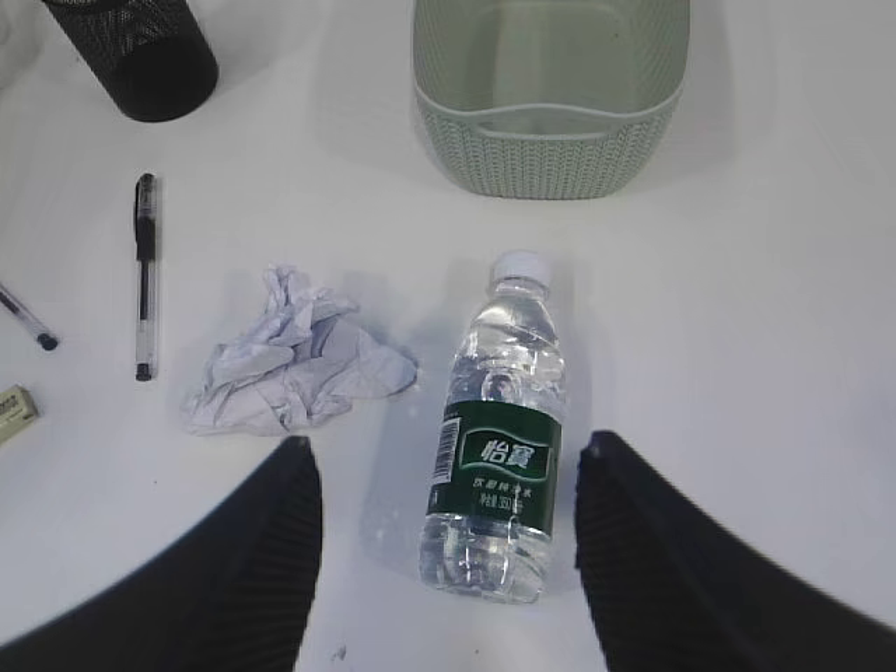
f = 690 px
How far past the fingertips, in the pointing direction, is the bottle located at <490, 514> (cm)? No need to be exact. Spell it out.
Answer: fourteen centimetres
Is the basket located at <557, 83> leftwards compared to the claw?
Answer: no
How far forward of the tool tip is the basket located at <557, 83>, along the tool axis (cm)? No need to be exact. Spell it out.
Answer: forty centimetres
